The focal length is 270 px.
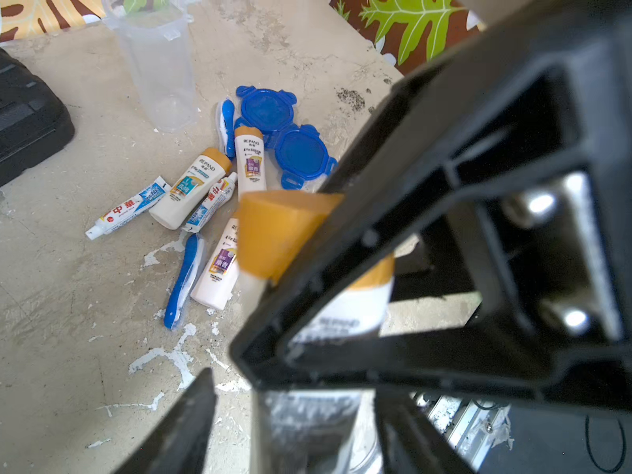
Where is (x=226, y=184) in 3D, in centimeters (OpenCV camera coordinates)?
(-12.1, -6.6, 34.4)

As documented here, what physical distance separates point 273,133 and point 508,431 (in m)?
0.479

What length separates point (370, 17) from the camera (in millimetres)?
628

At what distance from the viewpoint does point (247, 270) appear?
73 mm

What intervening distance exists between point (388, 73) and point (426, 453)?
0.625 meters

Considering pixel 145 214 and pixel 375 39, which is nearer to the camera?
pixel 145 214

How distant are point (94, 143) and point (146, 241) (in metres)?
0.156

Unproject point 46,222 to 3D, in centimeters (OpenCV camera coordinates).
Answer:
(-31.1, -1.5, 28.0)

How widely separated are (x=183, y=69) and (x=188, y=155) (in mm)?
101

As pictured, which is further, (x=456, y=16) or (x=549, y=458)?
(x=456, y=16)

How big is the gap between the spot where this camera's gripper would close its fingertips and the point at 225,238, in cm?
24.1

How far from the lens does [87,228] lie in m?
0.291

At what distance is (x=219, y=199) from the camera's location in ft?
1.104

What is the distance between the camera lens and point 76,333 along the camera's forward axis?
0.252 m

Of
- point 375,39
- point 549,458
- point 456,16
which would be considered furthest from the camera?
point 375,39

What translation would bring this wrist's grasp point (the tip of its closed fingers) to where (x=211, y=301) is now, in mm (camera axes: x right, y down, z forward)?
(-105, 16, 181)

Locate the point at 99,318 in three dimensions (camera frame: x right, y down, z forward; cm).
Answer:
(-22.9, 8.1, 26.3)

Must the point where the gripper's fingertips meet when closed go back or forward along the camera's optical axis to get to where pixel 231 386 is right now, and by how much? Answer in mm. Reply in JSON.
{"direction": "forward", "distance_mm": 181}

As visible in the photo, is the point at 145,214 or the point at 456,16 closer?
the point at 145,214

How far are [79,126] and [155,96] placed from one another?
0.405 feet

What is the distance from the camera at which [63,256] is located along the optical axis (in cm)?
27.3

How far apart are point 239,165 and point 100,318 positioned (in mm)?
230

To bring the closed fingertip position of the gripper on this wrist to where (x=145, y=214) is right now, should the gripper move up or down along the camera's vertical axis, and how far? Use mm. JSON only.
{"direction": "up", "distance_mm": 76}

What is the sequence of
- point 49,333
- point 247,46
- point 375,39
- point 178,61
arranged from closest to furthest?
1. point 49,333
2. point 178,61
3. point 247,46
4. point 375,39

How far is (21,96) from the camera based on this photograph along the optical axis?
0.259 metres

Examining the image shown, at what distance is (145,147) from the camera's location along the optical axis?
1.148ft

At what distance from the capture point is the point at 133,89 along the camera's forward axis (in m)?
0.379
